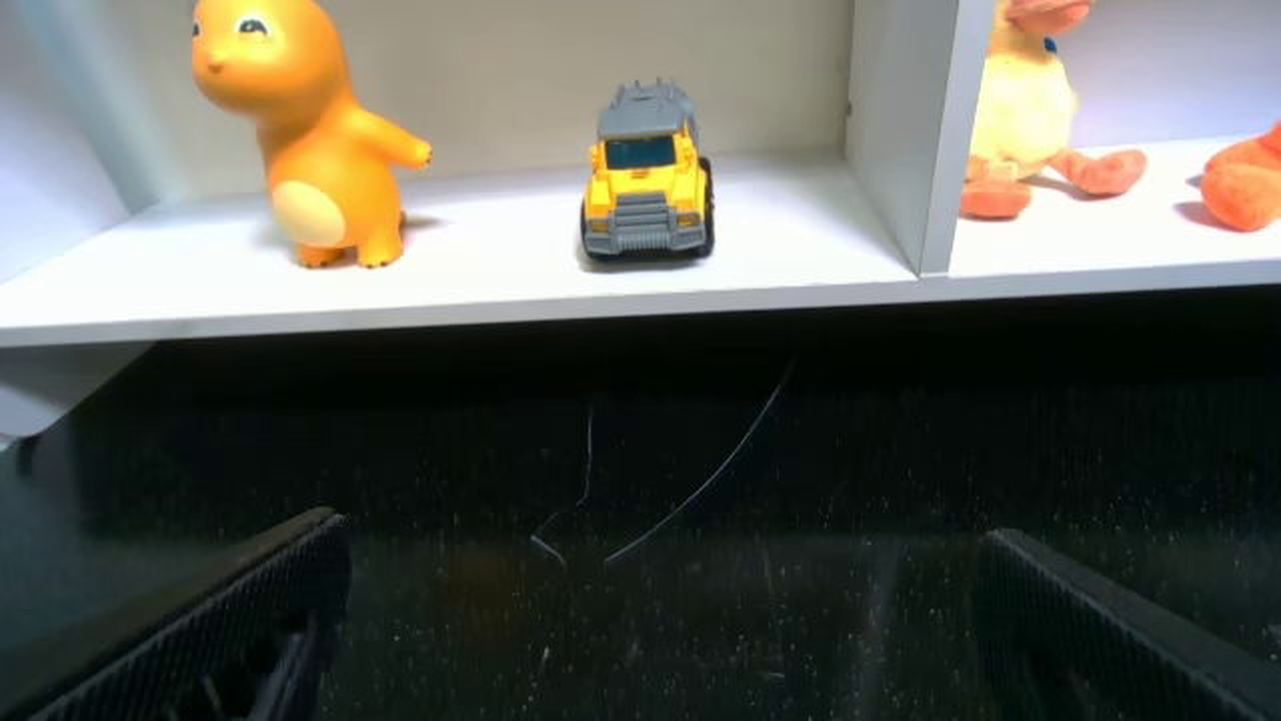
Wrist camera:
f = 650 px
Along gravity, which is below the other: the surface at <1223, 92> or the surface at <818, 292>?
the surface at <818, 292>
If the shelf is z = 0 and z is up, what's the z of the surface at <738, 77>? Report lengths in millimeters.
50 millimeters
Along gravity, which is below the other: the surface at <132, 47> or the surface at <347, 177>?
the surface at <347, 177>
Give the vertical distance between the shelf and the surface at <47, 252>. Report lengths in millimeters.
0 millimeters
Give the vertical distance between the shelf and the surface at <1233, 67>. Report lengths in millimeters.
38 millimeters
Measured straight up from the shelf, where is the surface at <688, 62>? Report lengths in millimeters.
62 millimeters
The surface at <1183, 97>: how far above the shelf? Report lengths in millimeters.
24 millimeters
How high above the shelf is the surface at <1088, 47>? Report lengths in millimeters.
58 millimeters
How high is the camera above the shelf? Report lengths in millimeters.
148 millimeters
